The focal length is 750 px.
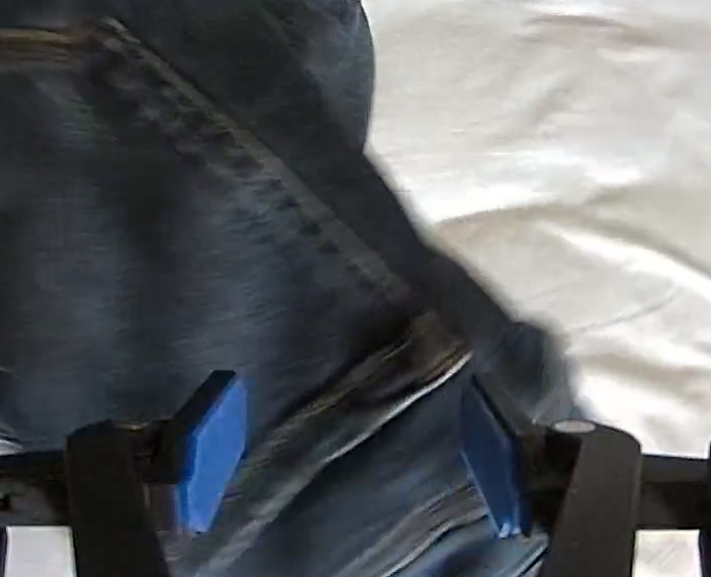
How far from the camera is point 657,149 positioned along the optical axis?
0.447 m

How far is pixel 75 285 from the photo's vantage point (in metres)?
0.193

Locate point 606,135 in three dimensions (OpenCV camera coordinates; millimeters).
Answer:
(149, -89, 426)

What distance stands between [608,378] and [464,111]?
16.0cm

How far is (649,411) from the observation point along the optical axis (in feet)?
1.290

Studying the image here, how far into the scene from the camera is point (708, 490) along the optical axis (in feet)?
0.273

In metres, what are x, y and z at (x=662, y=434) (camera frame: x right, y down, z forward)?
(0.170, 0.084, 0.393)

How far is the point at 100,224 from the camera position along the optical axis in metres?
0.192

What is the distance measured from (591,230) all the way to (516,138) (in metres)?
0.066

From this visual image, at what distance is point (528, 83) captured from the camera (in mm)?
406

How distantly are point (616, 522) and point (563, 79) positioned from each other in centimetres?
38.8

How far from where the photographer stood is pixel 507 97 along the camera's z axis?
39.6 centimetres

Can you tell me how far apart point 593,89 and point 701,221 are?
0.113m

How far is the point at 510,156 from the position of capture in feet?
1.276

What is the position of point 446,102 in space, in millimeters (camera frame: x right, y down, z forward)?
(47, -94, 377)

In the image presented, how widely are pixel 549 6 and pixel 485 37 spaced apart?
2.55 inches

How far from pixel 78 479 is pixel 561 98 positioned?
1.275 ft

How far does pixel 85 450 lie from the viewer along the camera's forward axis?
90mm
